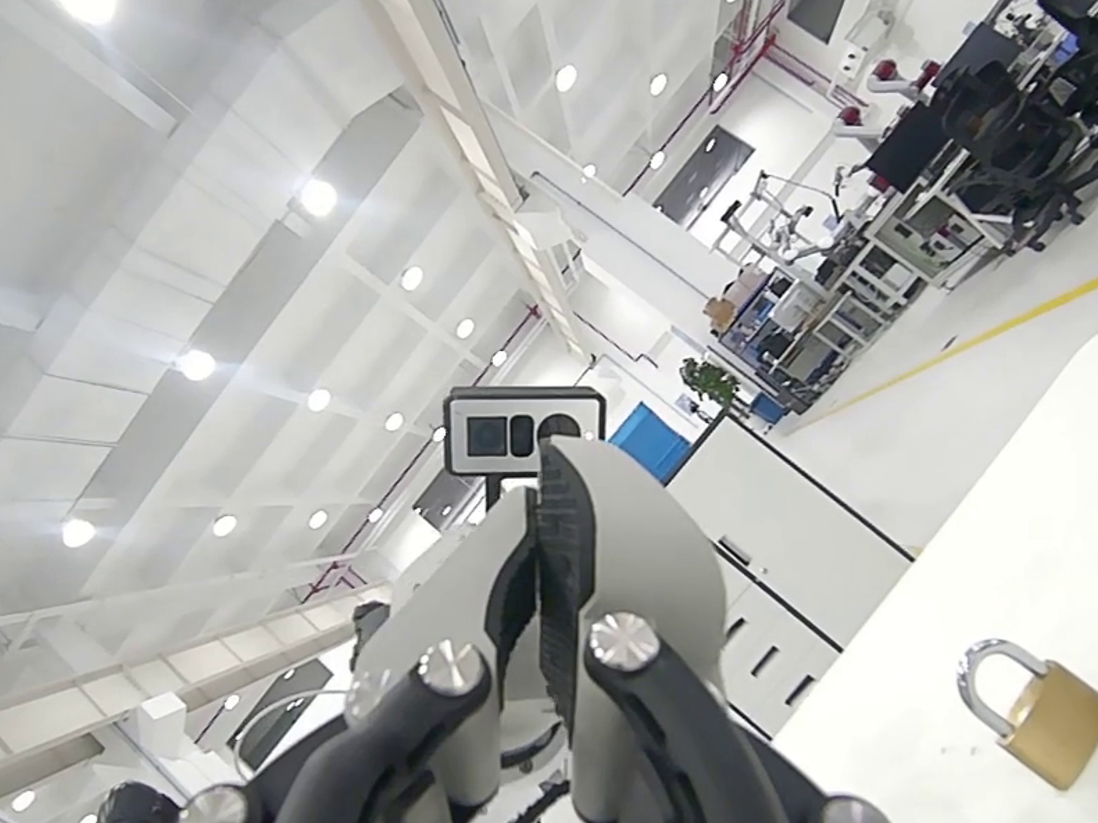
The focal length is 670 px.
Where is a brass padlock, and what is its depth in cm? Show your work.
Position in the image: (1057, 725)
Endpoints: (1000, 743), (1060, 663)
Apparent size = sqrt((1060 - 1000)^2 + (743 - 663)^2) = 100 px
True size ≈ 4.3 cm
Distance from the camera = focal length * true size / apparent size = 670 * 4.3 / 100 = 28.8 cm
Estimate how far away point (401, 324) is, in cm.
550.9
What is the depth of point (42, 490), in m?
3.68
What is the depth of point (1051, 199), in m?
3.60
